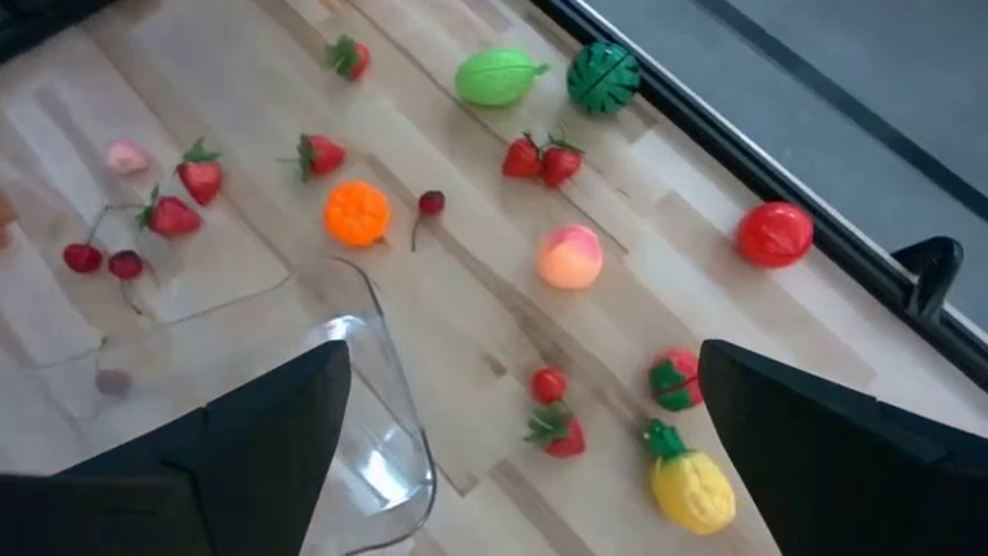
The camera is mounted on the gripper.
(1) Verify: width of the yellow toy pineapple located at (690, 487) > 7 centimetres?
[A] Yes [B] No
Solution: [B]
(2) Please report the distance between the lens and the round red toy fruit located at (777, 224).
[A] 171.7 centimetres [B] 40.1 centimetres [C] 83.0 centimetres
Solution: [B]
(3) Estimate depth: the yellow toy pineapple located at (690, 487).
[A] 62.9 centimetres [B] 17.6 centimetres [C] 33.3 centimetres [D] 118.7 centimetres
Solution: [C]
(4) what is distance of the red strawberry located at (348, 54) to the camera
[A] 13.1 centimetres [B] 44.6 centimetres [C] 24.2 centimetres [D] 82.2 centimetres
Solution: [B]
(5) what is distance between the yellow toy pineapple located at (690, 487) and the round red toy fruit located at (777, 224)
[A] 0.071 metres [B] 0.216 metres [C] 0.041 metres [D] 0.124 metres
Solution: [B]
